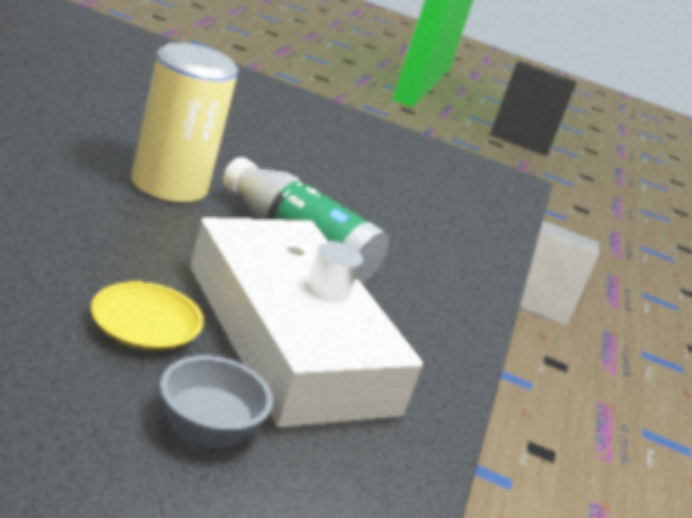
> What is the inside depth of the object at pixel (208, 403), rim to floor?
1.6 centimeters
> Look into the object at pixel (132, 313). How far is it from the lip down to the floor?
0.9 centimeters
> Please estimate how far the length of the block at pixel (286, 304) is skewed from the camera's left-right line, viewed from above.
64 degrees
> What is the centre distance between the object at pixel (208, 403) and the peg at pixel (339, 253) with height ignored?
12.5 centimeters
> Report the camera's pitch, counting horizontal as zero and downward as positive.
27 degrees
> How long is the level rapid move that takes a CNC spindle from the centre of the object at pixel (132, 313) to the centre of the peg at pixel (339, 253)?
11.8 centimeters
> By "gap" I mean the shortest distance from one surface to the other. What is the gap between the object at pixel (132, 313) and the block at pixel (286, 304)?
1.9 centimeters
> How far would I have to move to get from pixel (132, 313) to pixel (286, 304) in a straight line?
10.4 centimeters
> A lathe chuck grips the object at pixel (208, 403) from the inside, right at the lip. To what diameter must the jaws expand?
5.9 centimeters
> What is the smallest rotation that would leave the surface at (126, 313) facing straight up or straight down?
1 degree
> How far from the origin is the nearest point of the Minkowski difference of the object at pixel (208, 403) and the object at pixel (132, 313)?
2.8 centimeters
